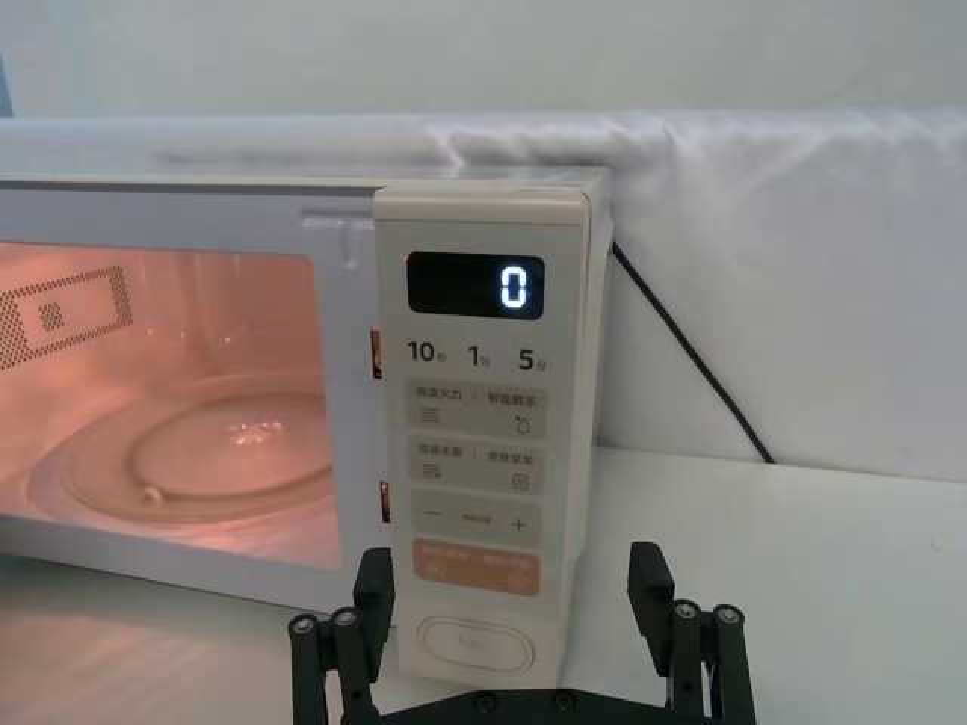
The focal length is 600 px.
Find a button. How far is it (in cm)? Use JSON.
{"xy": [476, 644], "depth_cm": 28.4}
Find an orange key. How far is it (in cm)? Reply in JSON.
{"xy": [476, 571], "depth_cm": 26.8}
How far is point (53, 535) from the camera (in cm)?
37.5
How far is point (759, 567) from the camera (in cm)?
40.8
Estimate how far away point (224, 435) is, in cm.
46.0
